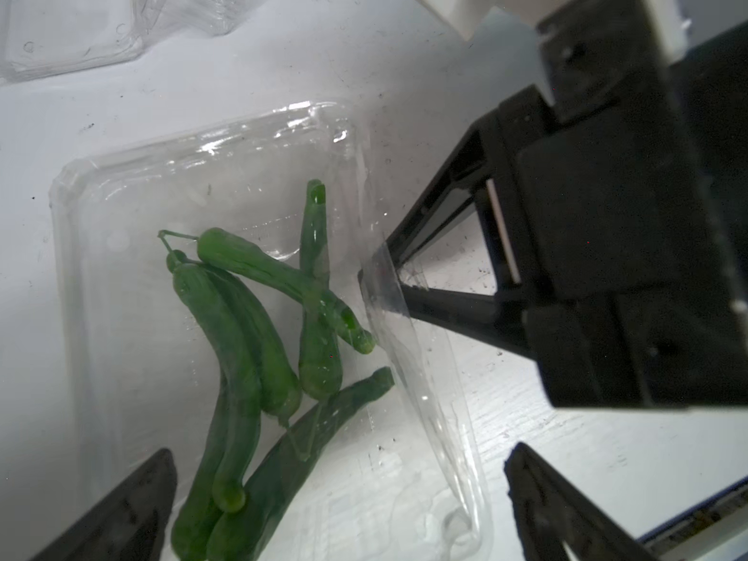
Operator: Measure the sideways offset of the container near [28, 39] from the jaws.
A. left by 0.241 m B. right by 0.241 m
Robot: A
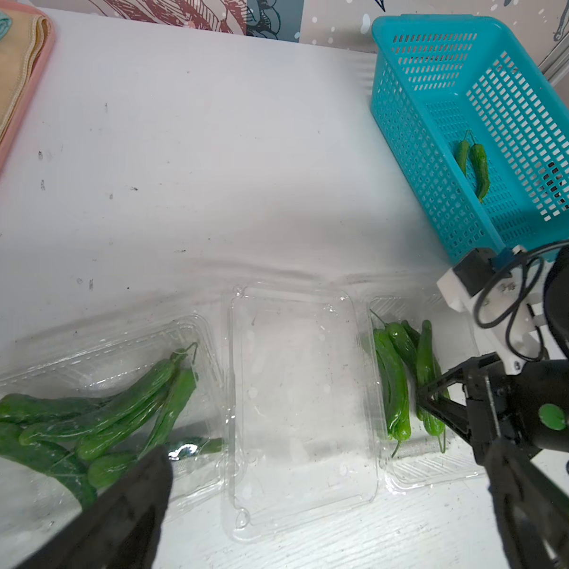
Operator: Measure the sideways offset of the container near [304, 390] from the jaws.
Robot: left by 0.019 m
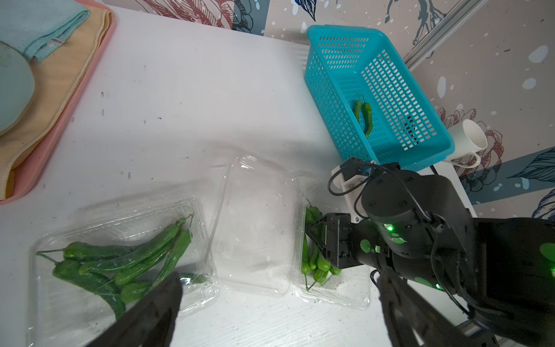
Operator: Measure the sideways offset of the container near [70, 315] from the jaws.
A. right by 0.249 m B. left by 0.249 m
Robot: B
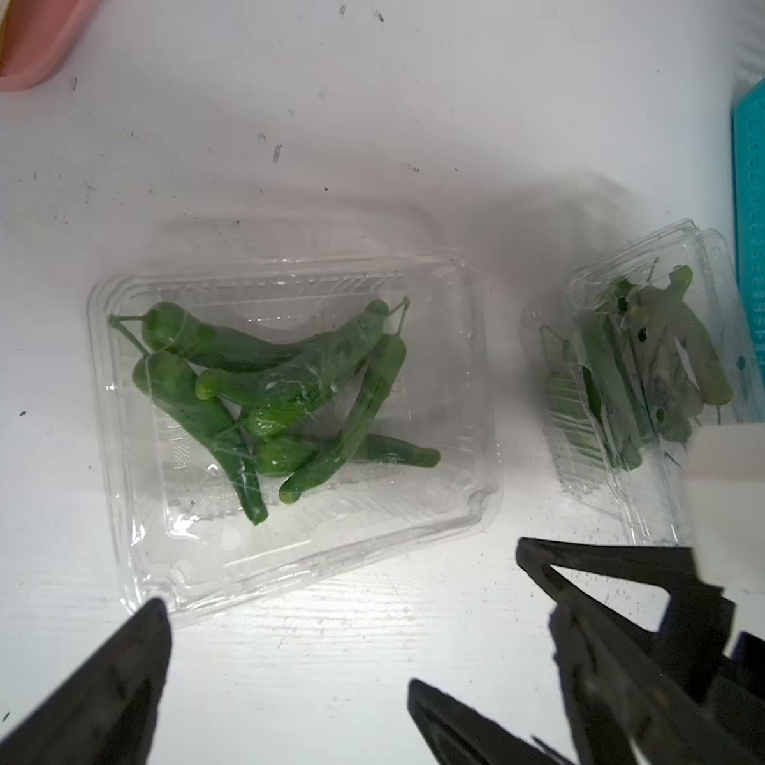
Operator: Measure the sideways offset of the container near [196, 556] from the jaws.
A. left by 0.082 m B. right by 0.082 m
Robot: A
